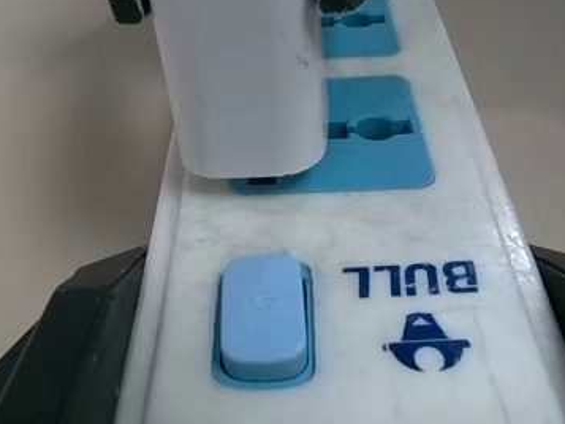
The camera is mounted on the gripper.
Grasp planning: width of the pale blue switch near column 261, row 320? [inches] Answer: 0.4 inches, roughly.
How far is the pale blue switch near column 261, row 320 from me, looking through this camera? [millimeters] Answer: It's 77 millimeters away.
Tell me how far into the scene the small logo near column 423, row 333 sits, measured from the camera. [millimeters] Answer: I'd say 78 millimeters.
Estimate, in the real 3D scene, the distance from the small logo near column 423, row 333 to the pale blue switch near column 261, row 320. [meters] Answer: They're about 0.020 meters apart.
